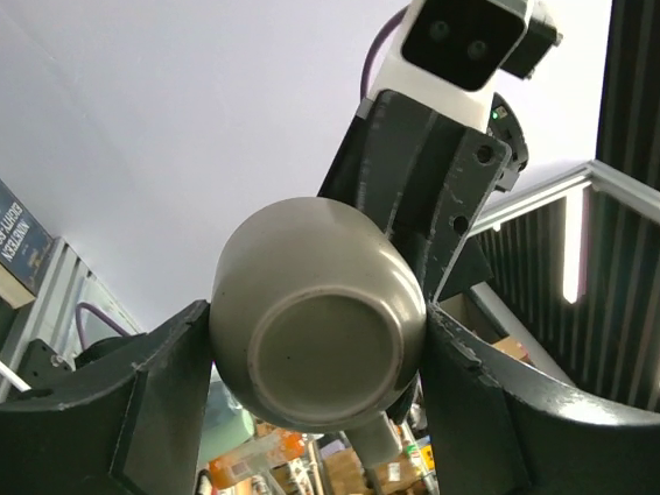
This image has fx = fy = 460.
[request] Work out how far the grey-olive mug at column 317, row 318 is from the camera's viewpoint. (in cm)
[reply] Close to 10.8 cm.
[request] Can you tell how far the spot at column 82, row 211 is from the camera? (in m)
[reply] Roughly 0.679 m from the viewpoint.
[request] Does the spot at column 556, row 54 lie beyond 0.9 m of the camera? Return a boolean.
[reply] False
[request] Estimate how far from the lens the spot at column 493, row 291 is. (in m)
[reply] 4.746 m, roughly.
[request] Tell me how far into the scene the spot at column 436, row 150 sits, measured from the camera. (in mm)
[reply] Somewhere near 196 mm.
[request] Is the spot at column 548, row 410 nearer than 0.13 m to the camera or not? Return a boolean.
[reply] True
